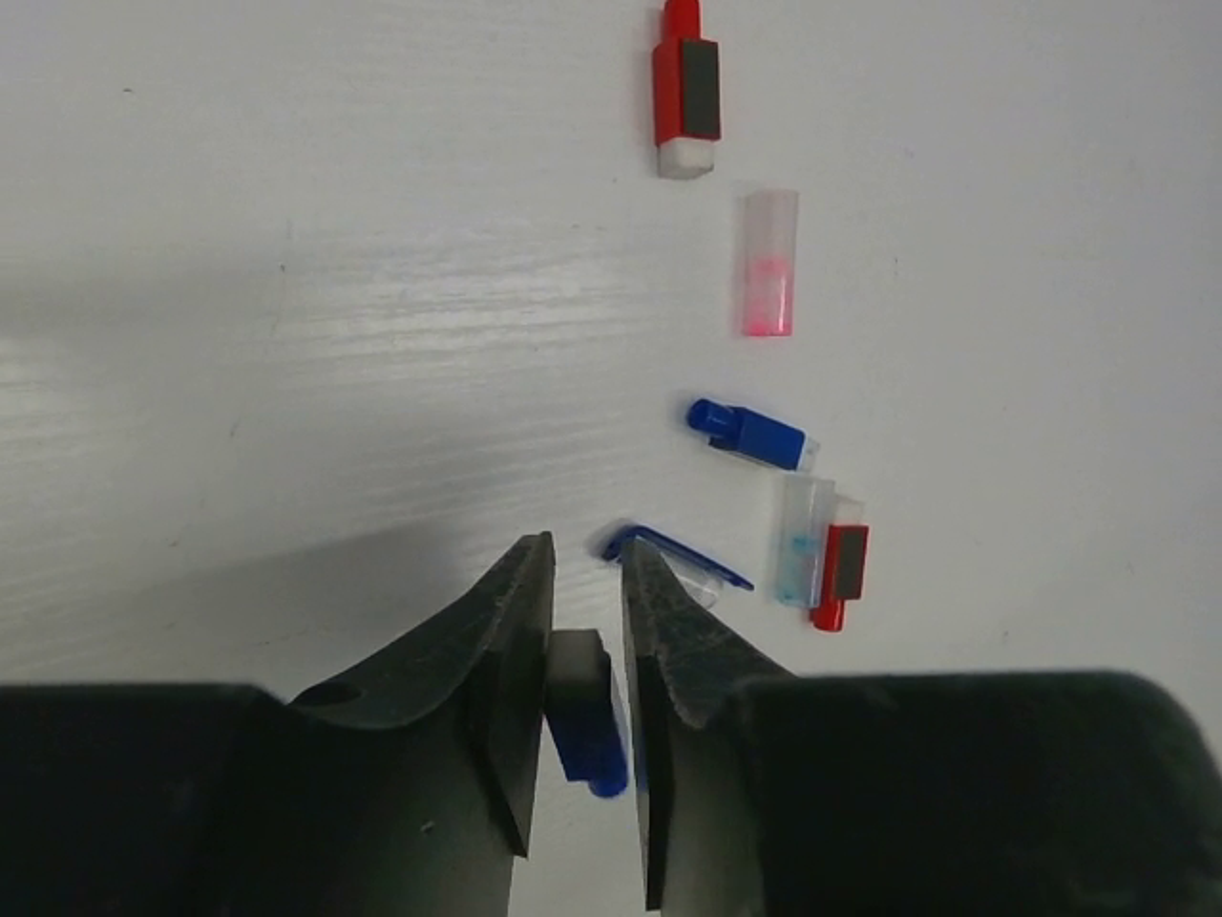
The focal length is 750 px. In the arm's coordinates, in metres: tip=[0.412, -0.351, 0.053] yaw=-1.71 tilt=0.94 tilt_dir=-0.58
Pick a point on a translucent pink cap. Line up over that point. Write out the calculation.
Translucent pink cap: pixel (770, 234)
Where the gripper would land: (516, 527)
Error right in the picture ≈ 0.069 m
Error up in the picture ≈ 0.074 m
Picture right, in the arm's axes = (cos(yaw), sin(yaw)) = (cos(-1.71), sin(-1.71)) = (-0.139, -0.990)
Picture up, in the arm's axes = (-sin(yaw), cos(yaw)) = (0.990, -0.139)
Move = error right × picture right + error up × picture up = 0.069 × (-0.139, -0.990) + 0.074 × (0.990, -0.139) = (0.064, -0.079) m
Target = tip + move = (0.412, -0.351) + (0.064, -0.079) = (0.476, -0.430) m
Distance to move = √(0.064² + (-0.079)²) = 0.102 m
Lined up to begin with (within 0.02 m)? 0.102 ≥ 0.02, so no
